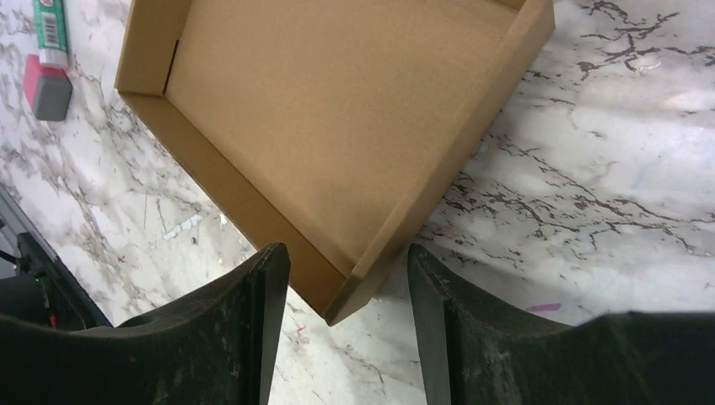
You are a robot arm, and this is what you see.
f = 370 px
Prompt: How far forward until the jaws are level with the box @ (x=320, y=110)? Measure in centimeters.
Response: Approx. 6.4 cm.

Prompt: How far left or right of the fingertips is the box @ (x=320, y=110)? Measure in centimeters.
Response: Left 1.3 cm.

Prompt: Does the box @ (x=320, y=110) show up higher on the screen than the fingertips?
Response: Yes.

